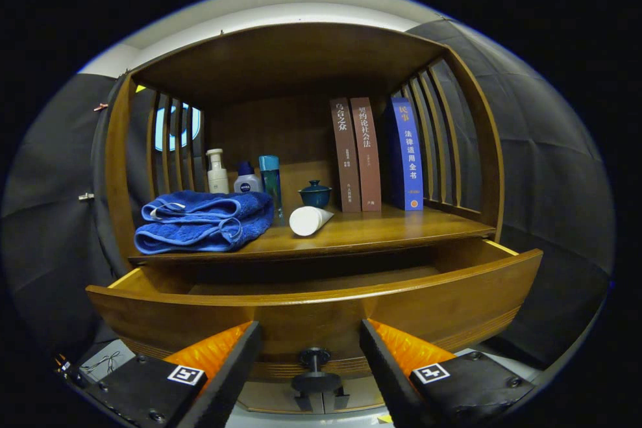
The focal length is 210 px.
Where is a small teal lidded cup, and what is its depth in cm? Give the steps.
Location: (315, 193)
Edge pixels: (298, 191), (330, 196)
Span in the image = sqrt((330 - 298)^2 + (196 - 191)^2) = 32 px
True span ≈ 6.8 cm
Distance from the camera = focal length * true span / span in the image = 210 * 6.8 / 32 = 44.6 cm
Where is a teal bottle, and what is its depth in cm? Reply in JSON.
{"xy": [271, 183], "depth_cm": 40.6}
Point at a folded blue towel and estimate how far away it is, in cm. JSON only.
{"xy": [202, 220], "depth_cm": 22.8}
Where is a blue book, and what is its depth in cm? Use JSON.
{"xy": [406, 154], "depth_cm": 33.6}
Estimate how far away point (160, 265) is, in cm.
27.6
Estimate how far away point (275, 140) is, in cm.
50.0
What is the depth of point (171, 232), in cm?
22.5
